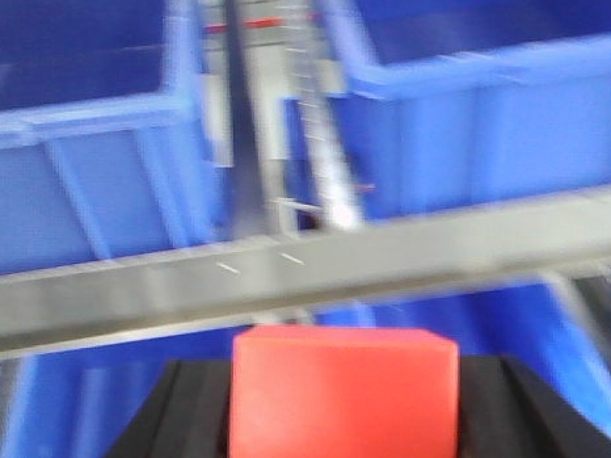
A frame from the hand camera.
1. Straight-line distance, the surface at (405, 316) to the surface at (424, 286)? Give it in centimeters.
Estimated: 40.1 cm.
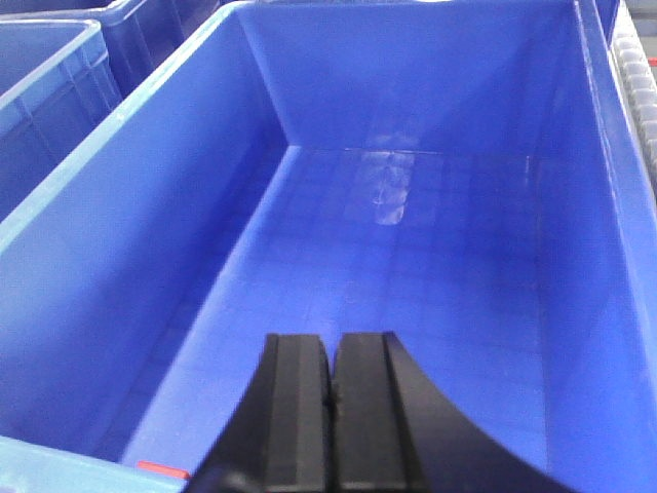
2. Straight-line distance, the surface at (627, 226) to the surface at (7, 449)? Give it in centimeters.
Estimated: 29.5 cm.
